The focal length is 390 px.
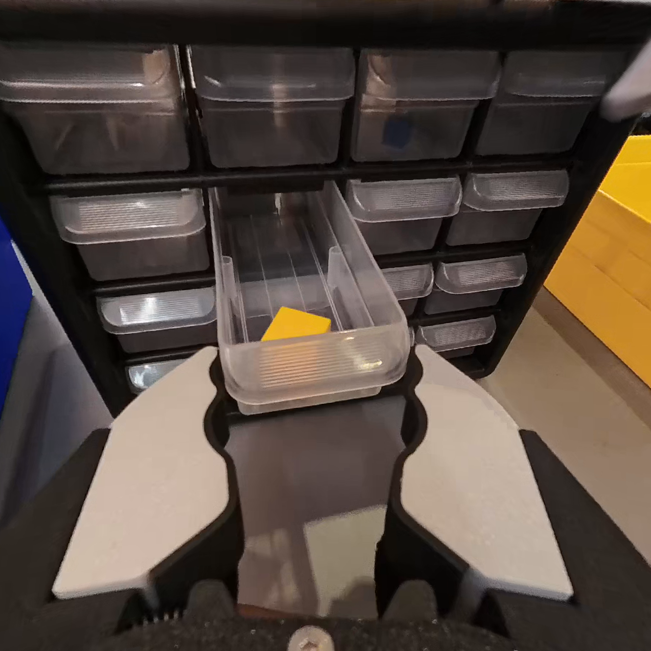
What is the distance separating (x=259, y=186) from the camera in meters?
0.175

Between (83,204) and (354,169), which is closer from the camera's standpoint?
(83,204)

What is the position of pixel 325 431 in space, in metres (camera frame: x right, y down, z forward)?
(-0.001, 0.074, 0.262)

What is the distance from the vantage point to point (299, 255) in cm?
19.0

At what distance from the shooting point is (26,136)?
142 mm

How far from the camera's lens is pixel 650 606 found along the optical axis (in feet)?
0.174

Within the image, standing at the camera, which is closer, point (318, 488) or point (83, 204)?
point (83, 204)

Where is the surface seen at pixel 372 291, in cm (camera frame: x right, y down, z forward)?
(1.6, -1.1, 13.9)

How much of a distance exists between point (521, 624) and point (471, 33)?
0.568 ft

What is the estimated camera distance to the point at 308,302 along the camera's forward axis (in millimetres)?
183

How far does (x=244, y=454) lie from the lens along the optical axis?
0.244m

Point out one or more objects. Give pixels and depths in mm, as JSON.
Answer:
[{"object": "blue cube", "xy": [397, 137], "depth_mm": 180}, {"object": "yellow cube", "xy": [298, 323], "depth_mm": 144}, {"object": "black cabinet", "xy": [0, 193], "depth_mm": 138}]

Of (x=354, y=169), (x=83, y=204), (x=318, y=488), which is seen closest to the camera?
(x=83, y=204)

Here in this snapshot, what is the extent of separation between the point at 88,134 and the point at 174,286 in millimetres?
67

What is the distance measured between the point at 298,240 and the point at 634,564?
165 mm

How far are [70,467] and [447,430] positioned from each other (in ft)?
0.264

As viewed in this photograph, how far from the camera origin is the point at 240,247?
191 mm

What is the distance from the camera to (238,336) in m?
0.169
